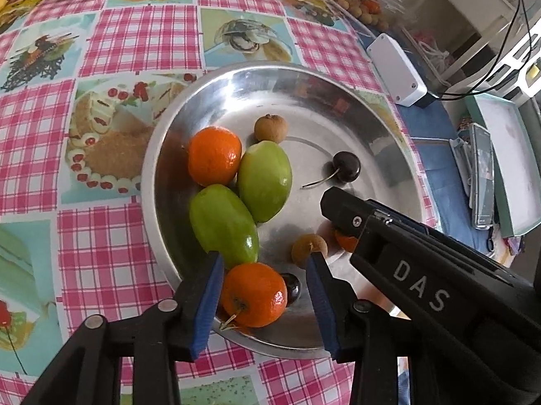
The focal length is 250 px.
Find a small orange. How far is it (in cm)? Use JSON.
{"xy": [215, 148], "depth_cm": 15.5}
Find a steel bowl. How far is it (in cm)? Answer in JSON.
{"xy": [327, 119], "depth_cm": 23.7}
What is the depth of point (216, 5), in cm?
26.1
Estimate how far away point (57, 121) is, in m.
0.154
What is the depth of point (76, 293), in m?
0.124
